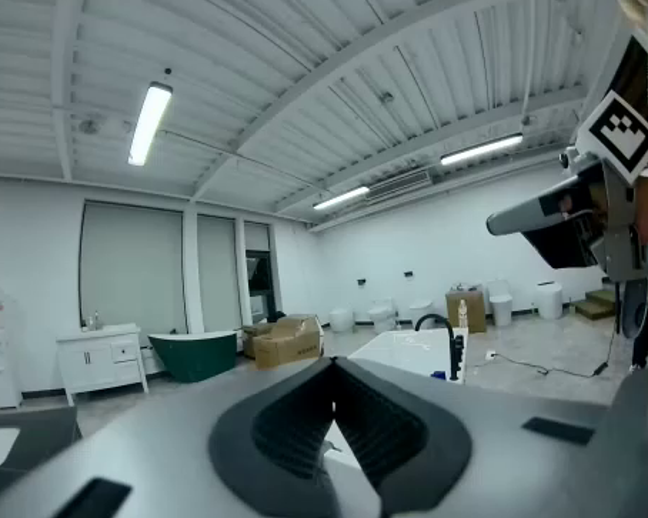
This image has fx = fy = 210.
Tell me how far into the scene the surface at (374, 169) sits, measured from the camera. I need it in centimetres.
Approximately 302 centimetres.
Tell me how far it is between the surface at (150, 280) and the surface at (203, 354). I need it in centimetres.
Approximately 139 centimetres.
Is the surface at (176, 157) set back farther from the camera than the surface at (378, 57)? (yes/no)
Yes.
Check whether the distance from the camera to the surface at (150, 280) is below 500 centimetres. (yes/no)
Yes.
